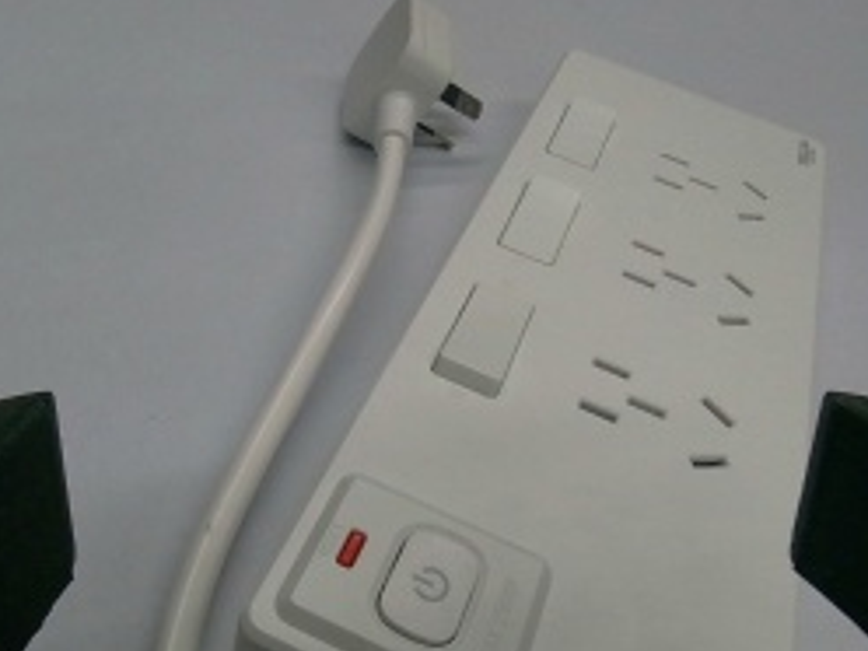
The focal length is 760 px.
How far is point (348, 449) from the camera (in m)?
0.135
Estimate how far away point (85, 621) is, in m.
0.135
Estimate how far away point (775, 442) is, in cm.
15.4
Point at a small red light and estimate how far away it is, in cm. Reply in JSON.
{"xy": [351, 544], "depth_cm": 12.3}
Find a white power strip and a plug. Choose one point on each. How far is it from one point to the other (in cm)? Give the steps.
White power strip: pixel (519, 617), depth: about 12.0 cm
Plug: pixel (400, 82), depth: about 21.0 cm
Gap across the image: about 12.5 cm
Depth gap = 21.0 - 12.0 = 9.0 cm
Straight-line distance = sqrt(gap across the image^2 + depth gap^2) = sqrt(12.5^2 + 9.0^2) = 15.4 cm
